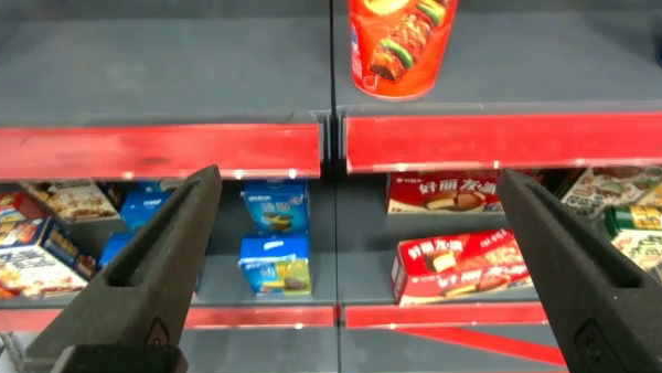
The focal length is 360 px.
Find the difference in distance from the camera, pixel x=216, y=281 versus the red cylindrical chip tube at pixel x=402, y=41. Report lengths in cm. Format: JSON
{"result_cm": 38.1}
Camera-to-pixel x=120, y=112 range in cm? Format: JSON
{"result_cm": 27.4}
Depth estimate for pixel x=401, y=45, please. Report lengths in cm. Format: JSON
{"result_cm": 24.0}
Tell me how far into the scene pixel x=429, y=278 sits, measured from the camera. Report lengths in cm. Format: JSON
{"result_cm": 51.5}
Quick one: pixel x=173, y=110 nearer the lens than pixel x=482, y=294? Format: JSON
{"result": true}
